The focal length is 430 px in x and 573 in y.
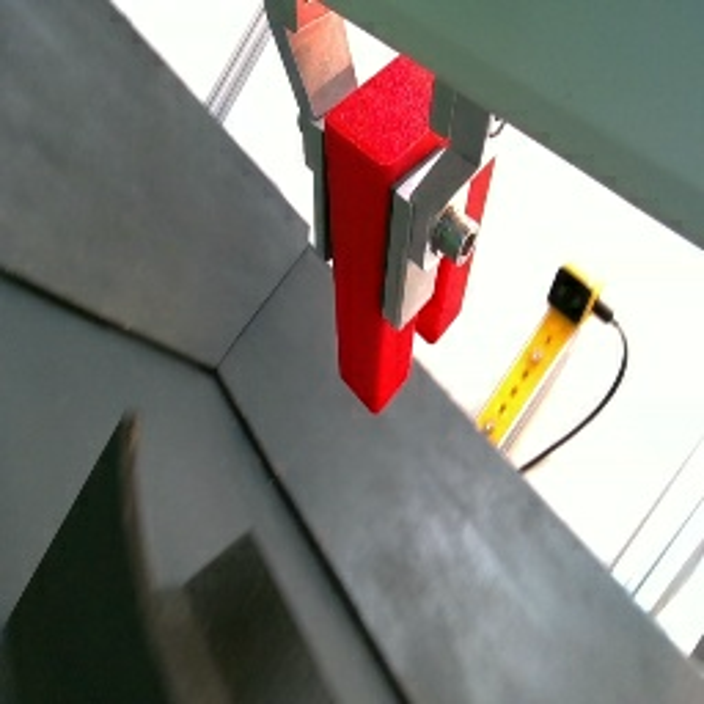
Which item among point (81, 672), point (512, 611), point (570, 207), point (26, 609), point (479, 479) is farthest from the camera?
point (570, 207)

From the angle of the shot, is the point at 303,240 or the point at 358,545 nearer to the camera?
the point at 358,545

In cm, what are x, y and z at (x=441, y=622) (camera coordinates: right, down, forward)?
(7.4, 15.3, 32.5)

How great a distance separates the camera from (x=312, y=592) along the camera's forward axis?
316 millimetres

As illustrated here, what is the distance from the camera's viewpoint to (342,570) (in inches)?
13.36

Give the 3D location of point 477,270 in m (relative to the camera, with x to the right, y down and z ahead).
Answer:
(0.181, -0.086, 0.585)

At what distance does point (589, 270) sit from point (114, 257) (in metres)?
0.519

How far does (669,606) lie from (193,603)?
1.389 feet

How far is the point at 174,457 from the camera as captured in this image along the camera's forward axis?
11.92 inches

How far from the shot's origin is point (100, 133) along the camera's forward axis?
0.353 meters

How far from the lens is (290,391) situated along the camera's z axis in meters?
0.444

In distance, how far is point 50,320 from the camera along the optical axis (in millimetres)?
305

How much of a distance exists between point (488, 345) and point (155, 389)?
39.8 cm

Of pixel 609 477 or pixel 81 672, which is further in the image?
pixel 609 477

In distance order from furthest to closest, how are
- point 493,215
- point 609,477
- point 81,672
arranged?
point 493,215, point 609,477, point 81,672

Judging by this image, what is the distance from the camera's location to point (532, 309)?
21.19 inches

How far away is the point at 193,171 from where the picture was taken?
436 mm

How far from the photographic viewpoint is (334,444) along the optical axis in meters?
0.412

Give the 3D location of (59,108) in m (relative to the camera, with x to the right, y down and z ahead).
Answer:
(-0.217, -0.141, 0.325)

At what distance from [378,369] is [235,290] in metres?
0.356

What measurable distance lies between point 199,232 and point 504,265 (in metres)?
0.383

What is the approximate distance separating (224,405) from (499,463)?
0.903 feet
